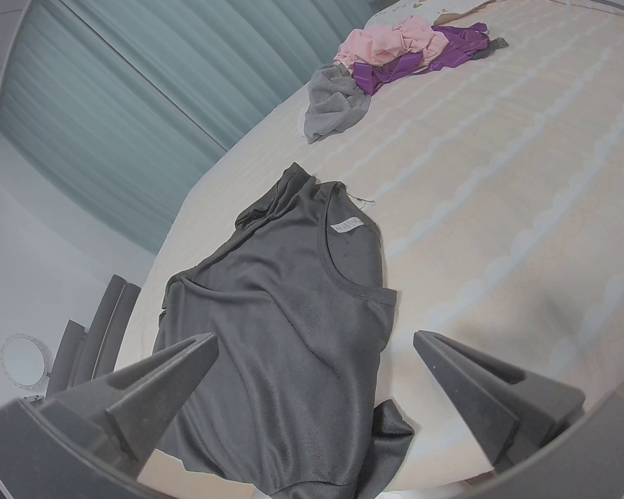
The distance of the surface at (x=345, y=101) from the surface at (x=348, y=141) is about 0.095 metres.
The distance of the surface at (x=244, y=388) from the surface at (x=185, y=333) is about 0.209 metres.
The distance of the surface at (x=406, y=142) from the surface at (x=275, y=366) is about 0.317 metres.
